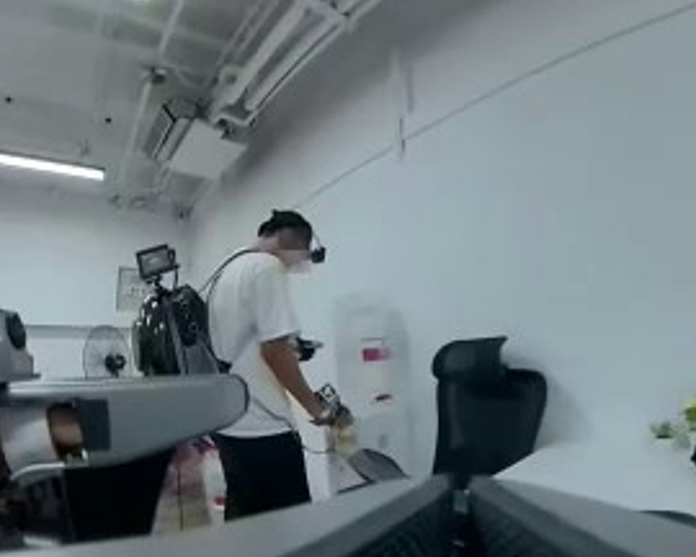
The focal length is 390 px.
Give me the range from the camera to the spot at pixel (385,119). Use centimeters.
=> 206.0 cm
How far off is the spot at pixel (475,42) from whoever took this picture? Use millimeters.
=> 1581 mm
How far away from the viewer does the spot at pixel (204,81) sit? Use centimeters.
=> 299.5 cm
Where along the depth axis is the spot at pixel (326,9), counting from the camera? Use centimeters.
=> 175.0 cm
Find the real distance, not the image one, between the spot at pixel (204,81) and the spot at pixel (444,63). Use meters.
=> 2.115 m
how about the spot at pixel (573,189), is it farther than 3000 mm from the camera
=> no
